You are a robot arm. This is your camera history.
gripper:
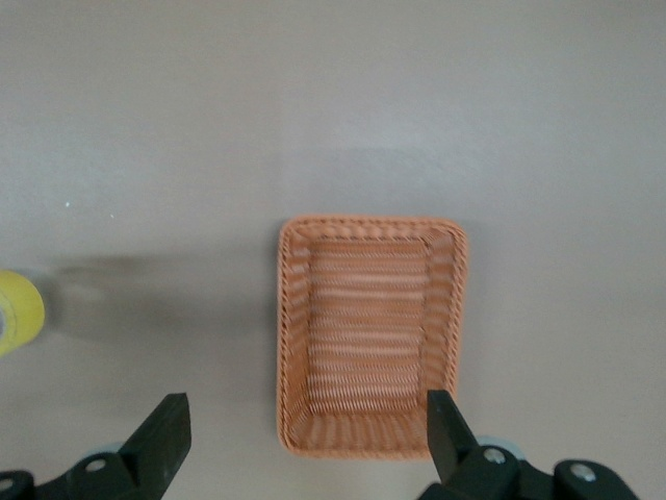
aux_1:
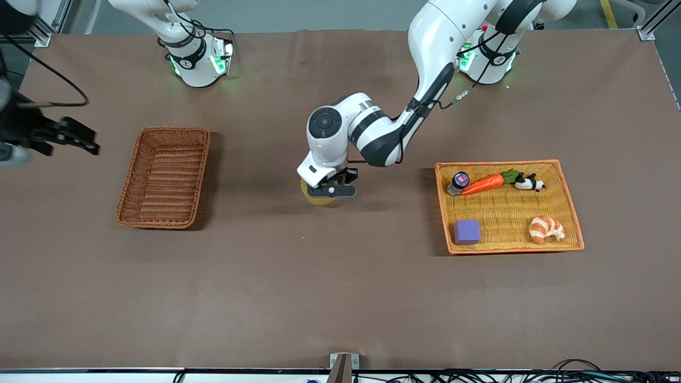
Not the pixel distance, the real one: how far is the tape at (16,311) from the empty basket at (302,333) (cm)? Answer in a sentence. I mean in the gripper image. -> The distance from the tape at (16,311) to the empty basket at (302,333) is 36.6 centimetres.
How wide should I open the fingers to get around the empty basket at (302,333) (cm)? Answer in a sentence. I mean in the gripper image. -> The span of the empty basket at (302,333) from edge to edge is 24.5 centimetres.
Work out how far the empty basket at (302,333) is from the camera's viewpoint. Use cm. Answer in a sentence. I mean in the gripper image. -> The distance between the camera and the empty basket at (302,333) comes out to 58.6 centimetres.
